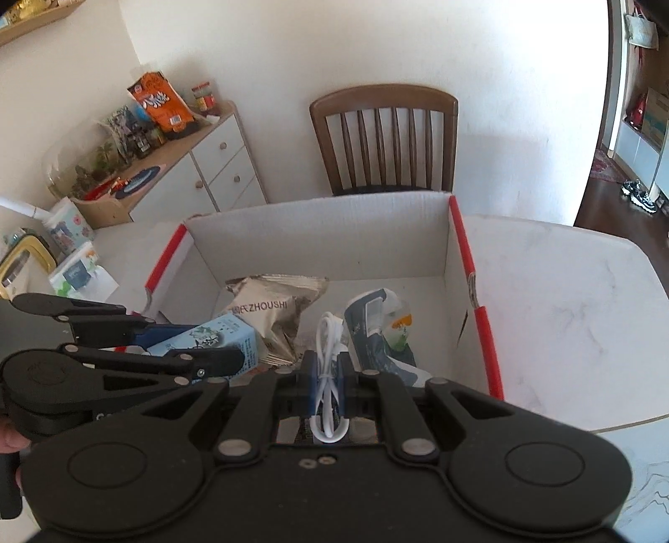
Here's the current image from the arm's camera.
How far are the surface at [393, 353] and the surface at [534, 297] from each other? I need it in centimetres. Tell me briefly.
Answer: Around 19.3 cm.
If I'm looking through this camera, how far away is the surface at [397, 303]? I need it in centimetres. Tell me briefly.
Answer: 24.2 cm from the camera.
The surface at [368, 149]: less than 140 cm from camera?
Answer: Yes
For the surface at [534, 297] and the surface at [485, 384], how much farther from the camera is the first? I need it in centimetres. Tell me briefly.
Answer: by 13.0 cm
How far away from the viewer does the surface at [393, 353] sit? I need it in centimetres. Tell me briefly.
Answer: The surface at [393, 353] sits about 22.2 cm away.
